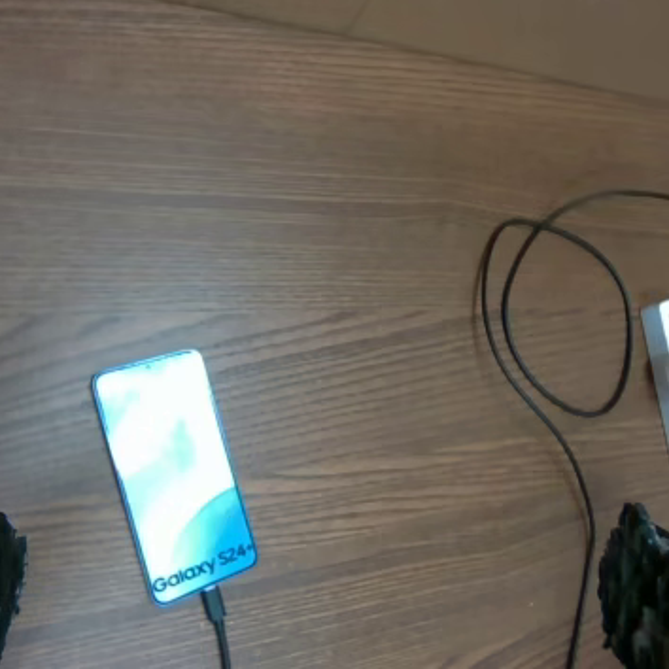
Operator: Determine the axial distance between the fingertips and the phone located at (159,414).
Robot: Approx. 27.9 cm
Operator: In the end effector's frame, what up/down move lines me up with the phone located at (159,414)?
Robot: Down 16.3 cm
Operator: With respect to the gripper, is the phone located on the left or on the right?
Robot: Left
